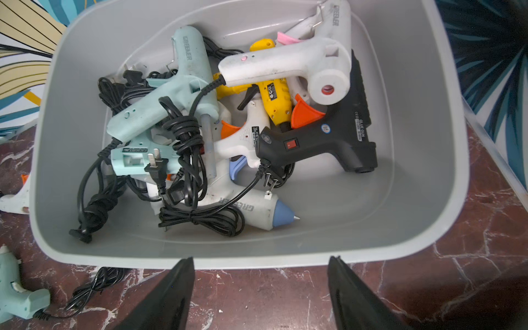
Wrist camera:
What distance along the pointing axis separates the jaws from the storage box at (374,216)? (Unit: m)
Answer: 0.100
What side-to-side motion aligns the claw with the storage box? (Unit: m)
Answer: 0.128 to the right
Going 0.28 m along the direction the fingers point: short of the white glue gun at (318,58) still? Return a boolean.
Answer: False
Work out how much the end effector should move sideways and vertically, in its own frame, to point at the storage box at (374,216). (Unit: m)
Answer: 0.128 to the right and 0.055 down
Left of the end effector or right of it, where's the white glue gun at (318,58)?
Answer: right
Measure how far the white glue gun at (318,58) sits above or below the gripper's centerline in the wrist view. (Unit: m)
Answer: 0.091 up
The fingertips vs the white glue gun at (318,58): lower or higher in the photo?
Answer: Lower
